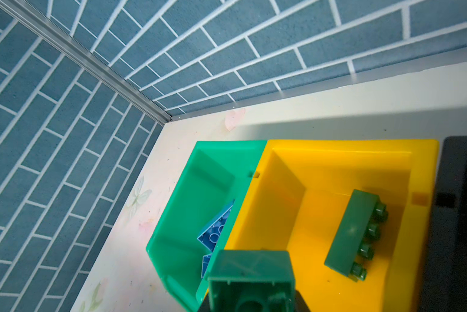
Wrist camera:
- Would the gripper still be short of the green bin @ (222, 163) after advancing 15 inches in the direction it points? (yes/no)
- no
- Check whether the green bin lies right of the TCP. (yes/no)
- no
